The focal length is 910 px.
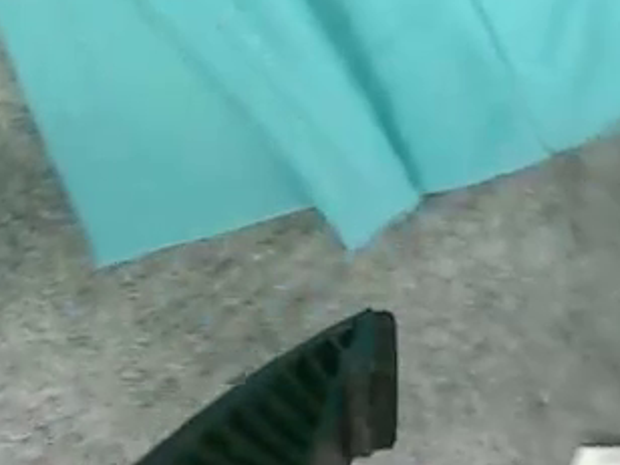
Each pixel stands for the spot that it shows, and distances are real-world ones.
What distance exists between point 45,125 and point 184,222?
0.039 m

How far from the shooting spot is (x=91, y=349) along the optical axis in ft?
0.839

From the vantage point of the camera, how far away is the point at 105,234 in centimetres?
23.7

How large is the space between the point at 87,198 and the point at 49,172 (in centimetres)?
1.0

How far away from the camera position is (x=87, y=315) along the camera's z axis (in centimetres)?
25.0

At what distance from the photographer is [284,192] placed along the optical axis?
0.771 feet

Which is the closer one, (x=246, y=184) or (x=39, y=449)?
(x=246, y=184)

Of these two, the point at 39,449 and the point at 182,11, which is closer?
the point at 182,11

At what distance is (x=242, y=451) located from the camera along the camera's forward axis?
0.104m

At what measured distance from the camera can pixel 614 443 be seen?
27.6 centimetres

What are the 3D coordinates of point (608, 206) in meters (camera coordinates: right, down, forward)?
(0.081, -0.007, 0.239)

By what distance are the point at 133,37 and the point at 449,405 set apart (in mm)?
136

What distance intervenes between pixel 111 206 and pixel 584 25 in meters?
0.125

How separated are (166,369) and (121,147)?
67 millimetres

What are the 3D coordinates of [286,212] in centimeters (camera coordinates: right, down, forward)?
(-0.6, -0.5, 23.8)

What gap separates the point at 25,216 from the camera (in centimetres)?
23.3

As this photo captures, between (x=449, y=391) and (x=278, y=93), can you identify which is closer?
(x=278, y=93)

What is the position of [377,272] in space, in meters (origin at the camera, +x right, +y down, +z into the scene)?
(0.018, 0.011, 0.248)

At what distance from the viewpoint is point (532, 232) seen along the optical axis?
0.242m

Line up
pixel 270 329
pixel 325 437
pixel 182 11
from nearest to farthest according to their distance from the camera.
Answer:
pixel 325 437
pixel 182 11
pixel 270 329

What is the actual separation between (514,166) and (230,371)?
0.097 meters

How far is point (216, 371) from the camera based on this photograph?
0.260 meters

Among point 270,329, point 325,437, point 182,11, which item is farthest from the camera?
point 270,329
